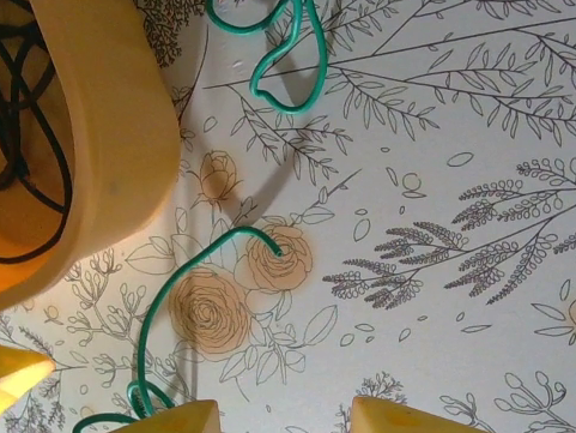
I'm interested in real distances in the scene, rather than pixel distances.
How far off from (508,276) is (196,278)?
4.61 inches

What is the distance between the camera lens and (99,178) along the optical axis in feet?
0.408

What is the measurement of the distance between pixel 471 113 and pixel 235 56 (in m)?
0.084

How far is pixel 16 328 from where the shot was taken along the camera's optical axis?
0.780ft

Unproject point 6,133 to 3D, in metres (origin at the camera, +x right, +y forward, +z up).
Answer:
(-0.125, 0.206, 0.037)

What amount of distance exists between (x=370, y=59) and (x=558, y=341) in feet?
0.357

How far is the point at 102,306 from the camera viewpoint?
0.214 meters

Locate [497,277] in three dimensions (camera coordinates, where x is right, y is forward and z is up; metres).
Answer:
(0.068, 0.151, -0.020)

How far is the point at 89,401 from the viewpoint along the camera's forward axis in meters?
0.226

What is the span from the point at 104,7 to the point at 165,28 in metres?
0.033

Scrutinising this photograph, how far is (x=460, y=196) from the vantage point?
15.2 cm

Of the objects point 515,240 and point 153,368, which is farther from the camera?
point 153,368

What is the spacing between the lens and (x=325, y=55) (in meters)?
0.160

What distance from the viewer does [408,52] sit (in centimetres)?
15.2

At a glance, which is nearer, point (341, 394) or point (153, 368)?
point (341, 394)

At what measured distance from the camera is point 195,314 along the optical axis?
196mm

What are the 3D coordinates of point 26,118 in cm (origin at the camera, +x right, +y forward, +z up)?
(-11.5, 20.5, 4.3)

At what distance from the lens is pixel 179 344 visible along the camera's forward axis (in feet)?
0.660

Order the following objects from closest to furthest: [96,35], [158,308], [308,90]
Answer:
1. [96,35]
2. [308,90]
3. [158,308]

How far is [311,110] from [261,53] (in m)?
0.028

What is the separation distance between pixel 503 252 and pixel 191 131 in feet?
0.396

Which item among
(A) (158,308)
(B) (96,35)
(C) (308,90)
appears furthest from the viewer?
(A) (158,308)

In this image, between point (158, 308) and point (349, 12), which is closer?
point (349, 12)
